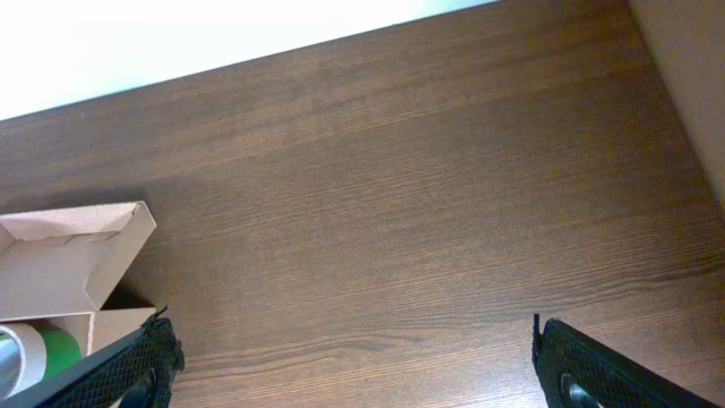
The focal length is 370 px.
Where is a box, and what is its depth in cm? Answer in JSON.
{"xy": [69, 247], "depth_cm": 45.9}
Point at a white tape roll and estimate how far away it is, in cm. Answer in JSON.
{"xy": [24, 357], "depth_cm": 38.6}
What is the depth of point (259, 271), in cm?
46.1
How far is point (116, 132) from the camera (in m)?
0.526
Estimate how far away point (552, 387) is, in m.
0.087
